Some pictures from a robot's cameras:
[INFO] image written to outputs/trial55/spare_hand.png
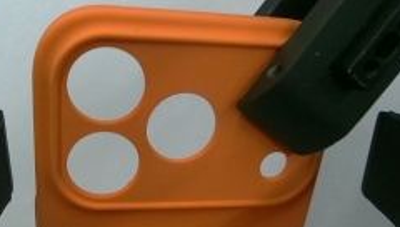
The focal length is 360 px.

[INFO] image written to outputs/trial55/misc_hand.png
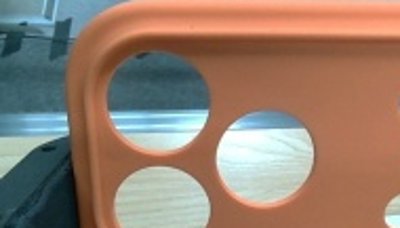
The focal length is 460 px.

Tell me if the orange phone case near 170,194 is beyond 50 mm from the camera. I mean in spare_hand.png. yep
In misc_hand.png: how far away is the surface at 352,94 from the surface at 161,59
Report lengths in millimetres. 1418 mm
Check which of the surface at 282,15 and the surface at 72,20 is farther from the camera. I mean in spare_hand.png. the surface at 282,15
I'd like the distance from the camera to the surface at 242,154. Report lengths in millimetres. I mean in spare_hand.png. 90 mm
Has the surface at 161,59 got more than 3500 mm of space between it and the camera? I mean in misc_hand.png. nope
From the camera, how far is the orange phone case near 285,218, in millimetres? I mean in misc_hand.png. 74 mm
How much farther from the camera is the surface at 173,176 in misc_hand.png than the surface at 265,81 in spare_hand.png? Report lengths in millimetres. 236 mm
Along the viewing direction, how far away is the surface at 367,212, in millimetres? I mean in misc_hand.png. 74 mm
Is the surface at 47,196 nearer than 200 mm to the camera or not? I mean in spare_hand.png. yep
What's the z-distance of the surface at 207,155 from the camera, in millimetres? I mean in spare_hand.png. 88 mm
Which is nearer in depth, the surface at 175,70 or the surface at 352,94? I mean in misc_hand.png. the surface at 352,94
